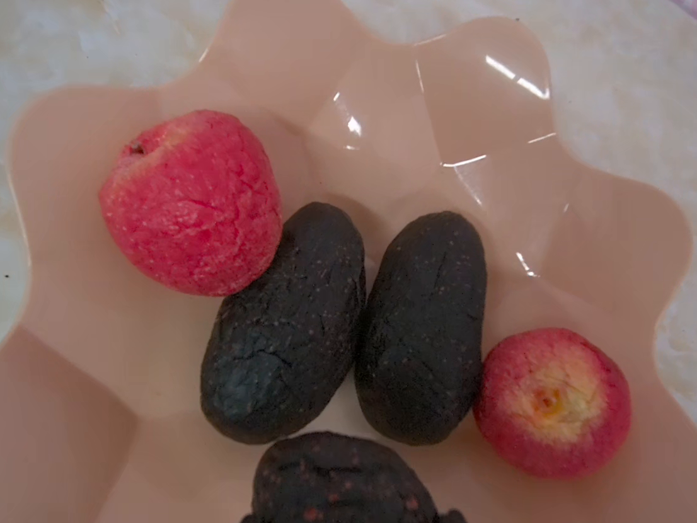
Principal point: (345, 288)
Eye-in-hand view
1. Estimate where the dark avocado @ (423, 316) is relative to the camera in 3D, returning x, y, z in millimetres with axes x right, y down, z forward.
(28, 7, 156)
